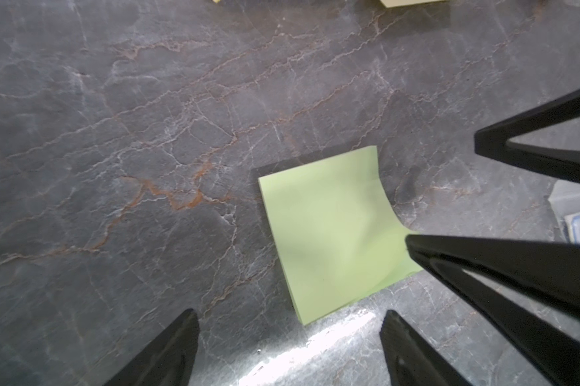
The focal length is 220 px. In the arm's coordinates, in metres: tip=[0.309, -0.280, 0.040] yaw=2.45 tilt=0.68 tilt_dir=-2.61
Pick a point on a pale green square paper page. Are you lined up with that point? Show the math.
Pale green square paper page: at (328, 233)
Spot straight below the gripper: (272, 302)
Gap right in the image ≈ 0.032 m
Gap up in the image ≈ 0.035 m
Image right, in the arm's axes = (cos(yaw), sin(yaw)) = (cos(2.45), sin(2.45)) = (-0.770, 0.638)
Image up, in the arm's axes = (-sin(yaw), cos(yaw)) = (-0.638, -0.770)
Move = gap right × image right + gap up × image up = 0.032 × (-0.770, 0.638) + 0.035 × (-0.638, -0.770) = (-0.047, -0.007) m
New position = tip + move = (0.309, -0.280) + (-0.047, -0.007) = (0.262, -0.287) m
Distance to move = √((-0.047)² + (-0.007)²) = 0.048 m
Lined up (within 0.02 m)? 0.048 ≥ 0.02, so no
